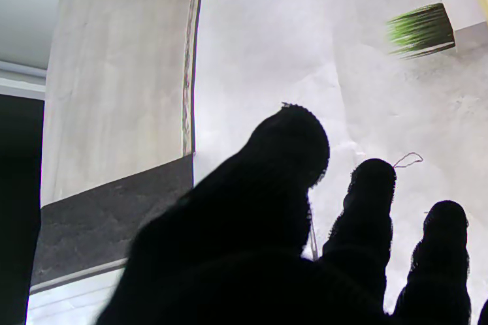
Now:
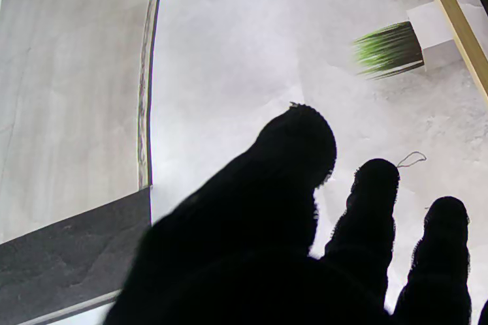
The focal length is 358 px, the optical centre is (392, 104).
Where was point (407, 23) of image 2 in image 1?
[440, 5]
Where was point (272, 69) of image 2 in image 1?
[307, 47]
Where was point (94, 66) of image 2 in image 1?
[143, 41]
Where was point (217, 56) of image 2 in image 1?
[255, 34]
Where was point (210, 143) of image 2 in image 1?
[248, 116]
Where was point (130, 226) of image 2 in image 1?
[174, 189]
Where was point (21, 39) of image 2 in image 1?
[79, 14]
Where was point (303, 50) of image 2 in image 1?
[337, 30]
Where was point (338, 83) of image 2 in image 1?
[370, 63]
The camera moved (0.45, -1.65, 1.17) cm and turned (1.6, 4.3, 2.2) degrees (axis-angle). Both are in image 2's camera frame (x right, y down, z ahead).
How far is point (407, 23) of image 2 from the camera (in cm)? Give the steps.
Same point in image 1: (440, 5)
Lens distortion: small
Corrected for the turn = (440, 5) rotated by (-1.6, -4.3, -2.2) degrees = (409, 15)
Disparity in y = 15 - 23 = -8 px, too small to triangulate
Depth ≈ 61.9 cm
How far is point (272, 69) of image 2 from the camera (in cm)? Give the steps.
Same point in image 1: (307, 47)
Lens distortion: small
Corrected for the turn = (307, 47) rotated by (-1.6, -4.3, -2.2) degrees = (276, 60)
Disparity in y = 60 - 69 = -9 px, too small to triangulate
Depth ≈ 62.8 cm
